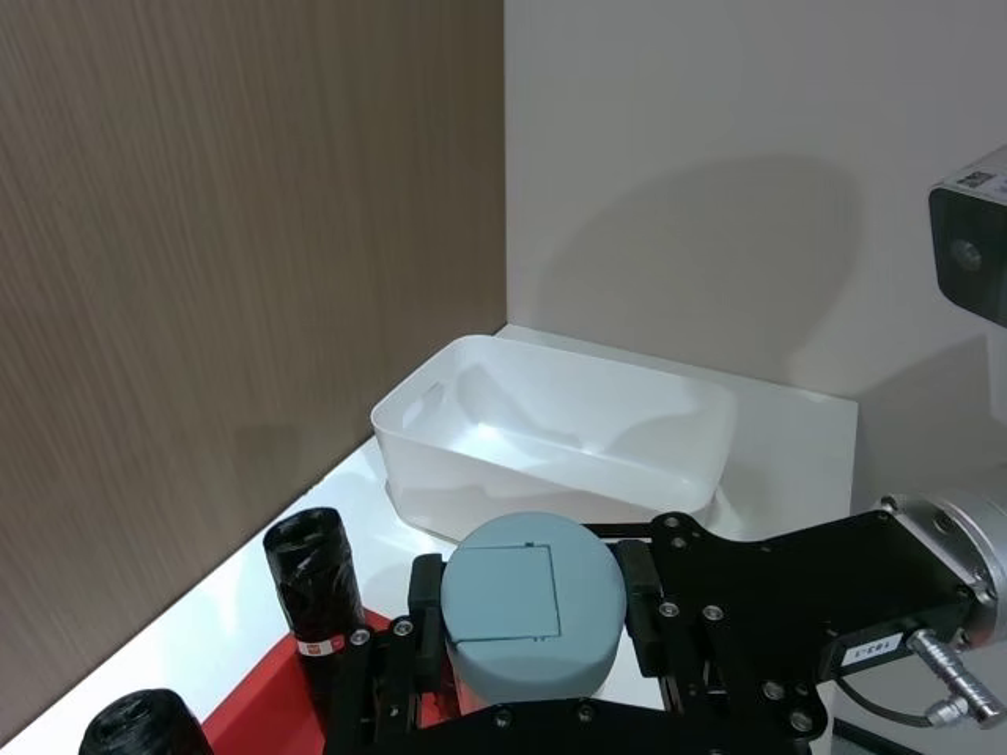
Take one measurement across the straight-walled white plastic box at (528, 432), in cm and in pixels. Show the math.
True span ≈ 32.2 cm
Opposite edges: (380, 445), (736, 415)
Span in the image = sqrt((736 - 380)^2 + (445 - 415)^2) = 357 px
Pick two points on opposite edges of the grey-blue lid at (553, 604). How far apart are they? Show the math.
True span ≈ 4.9 cm
Opposite edges: (444, 612), (623, 599)
Span in the image = sqrt((623 - 444)^2 + (612 - 599)^2) = 179 px
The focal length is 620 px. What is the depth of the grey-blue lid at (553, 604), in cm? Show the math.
Distance = focal length * true span / span in the image = 620 * 4.9 / 179 = 17.0 cm
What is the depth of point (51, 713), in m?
0.45
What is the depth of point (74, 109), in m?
0.37
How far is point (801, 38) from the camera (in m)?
0.62
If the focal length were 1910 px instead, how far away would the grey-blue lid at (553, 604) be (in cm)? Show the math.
Distance = focal length * true span / span in the image = 1910 * 4.9 / 179 = 52.3 cm
